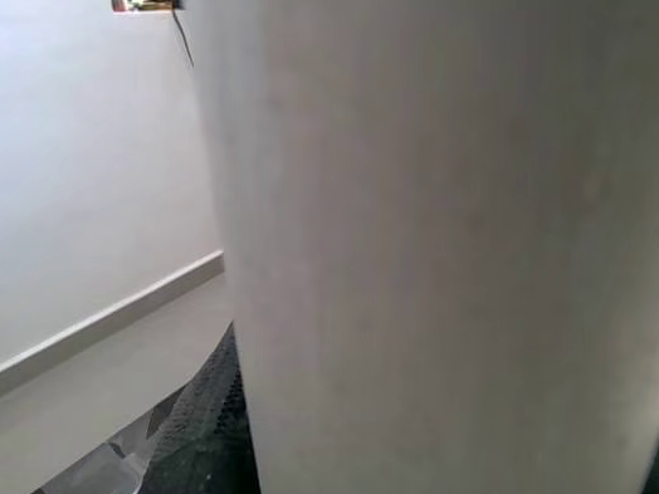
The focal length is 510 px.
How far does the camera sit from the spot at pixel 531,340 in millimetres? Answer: 51
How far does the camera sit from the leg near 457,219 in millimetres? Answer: 45
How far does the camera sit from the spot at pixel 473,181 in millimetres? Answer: 43
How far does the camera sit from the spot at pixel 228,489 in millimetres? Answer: 59
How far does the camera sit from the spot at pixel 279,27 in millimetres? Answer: 42
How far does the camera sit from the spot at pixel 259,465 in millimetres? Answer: 64
